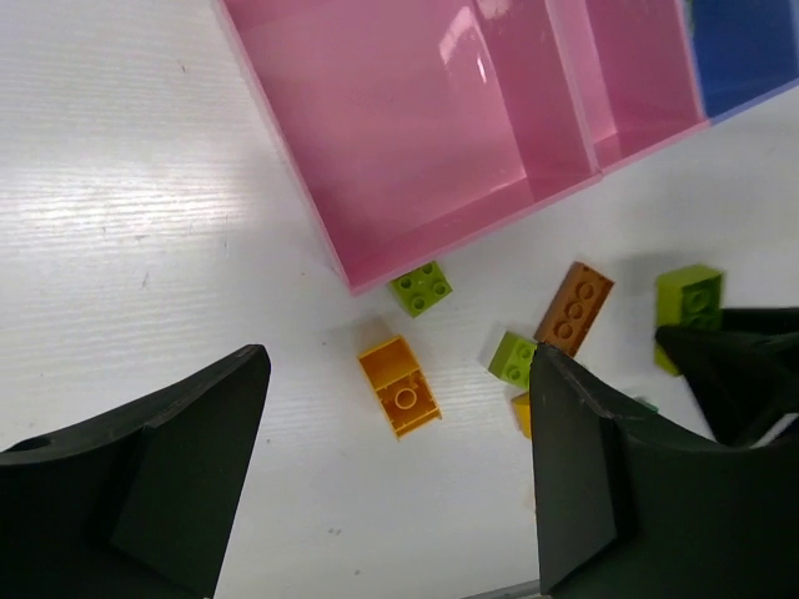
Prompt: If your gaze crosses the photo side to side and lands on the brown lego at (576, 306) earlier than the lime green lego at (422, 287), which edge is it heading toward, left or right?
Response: left

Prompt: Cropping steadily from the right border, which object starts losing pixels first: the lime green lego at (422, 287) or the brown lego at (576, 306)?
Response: the brown lego

